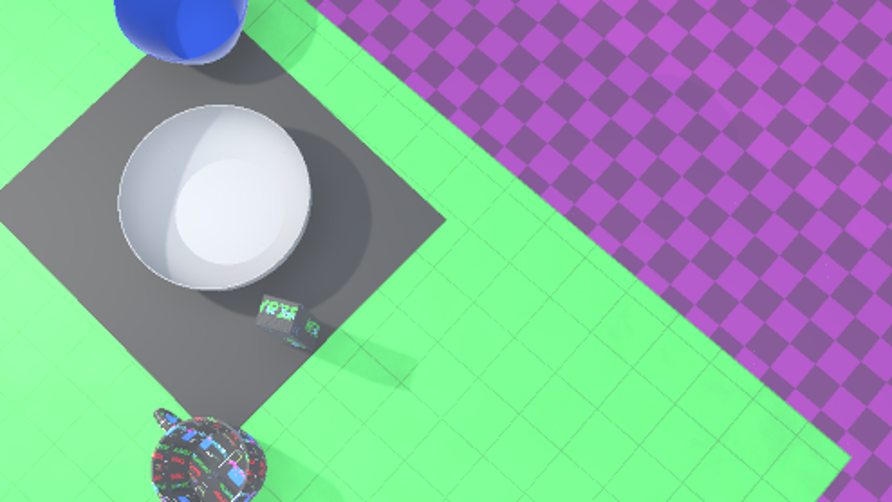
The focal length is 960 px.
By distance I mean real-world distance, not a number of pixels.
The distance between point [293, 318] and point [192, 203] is 22.8 centimetres.
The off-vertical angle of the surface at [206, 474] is 90 degrees.
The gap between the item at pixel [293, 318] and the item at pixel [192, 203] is 3.4 centimetres.
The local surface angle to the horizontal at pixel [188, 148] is 42 degrees.
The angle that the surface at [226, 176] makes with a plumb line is 90 degrees.
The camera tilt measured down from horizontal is 75 degrees.
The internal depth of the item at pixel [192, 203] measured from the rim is 5.6 centimetres.
